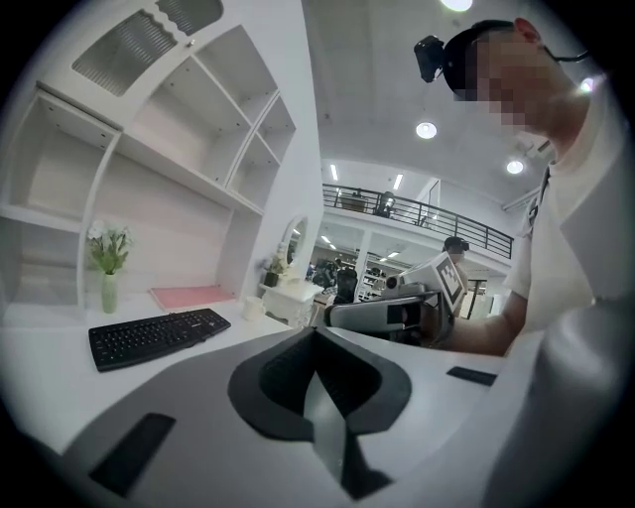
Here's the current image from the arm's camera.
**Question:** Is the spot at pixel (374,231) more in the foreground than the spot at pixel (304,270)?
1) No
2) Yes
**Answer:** 1

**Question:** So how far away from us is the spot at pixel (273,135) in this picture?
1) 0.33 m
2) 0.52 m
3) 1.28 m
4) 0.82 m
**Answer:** 4

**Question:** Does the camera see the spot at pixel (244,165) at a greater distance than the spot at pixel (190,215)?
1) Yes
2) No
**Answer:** 1

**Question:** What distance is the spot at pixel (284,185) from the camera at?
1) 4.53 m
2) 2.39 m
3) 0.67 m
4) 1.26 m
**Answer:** 4

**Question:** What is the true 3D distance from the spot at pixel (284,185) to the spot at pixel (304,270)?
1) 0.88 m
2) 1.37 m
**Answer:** 2

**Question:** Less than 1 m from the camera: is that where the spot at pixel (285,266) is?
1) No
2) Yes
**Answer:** 1

